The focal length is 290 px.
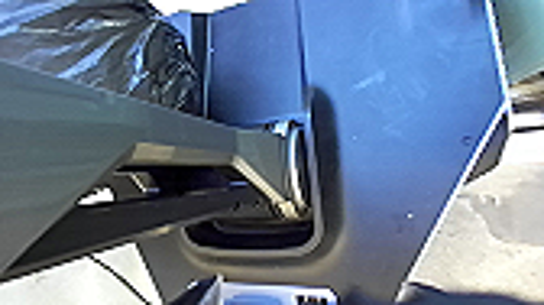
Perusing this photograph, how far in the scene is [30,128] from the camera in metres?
0.11

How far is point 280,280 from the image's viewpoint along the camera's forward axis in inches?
15.15

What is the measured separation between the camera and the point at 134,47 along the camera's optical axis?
0.31 m

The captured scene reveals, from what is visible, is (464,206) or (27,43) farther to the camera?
(464,206)

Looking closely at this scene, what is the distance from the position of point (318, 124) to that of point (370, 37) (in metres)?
0.14

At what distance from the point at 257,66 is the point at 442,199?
33.2 centimetres

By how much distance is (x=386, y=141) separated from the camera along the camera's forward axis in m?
0.37

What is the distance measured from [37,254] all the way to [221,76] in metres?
0.43

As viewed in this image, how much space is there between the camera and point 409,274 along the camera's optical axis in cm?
34.3

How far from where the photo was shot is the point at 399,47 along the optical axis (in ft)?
1.25

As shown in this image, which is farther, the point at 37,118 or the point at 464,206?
the point at 464,206

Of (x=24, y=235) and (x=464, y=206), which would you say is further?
(x=464, y=206)

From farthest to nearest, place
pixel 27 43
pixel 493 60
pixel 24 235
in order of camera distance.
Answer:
1. pixel 493 60
2. pixel 27 43
3. pixel 24 235

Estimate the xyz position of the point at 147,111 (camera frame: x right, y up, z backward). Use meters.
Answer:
(-0.075, 0.025, -0.178)

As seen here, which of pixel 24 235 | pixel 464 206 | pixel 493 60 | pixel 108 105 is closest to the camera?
pixel 24 235

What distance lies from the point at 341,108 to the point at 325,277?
21.8cm

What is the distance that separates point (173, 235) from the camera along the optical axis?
1.509ft

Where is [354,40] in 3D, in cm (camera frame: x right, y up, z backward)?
(11.4, 15.3, -39.9)

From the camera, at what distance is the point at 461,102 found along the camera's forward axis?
0.35m

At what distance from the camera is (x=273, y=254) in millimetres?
370

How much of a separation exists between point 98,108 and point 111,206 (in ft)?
0.18

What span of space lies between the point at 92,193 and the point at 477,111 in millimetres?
392

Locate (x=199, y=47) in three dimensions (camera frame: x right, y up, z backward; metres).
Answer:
(-0.127, 0.186, -0.516)
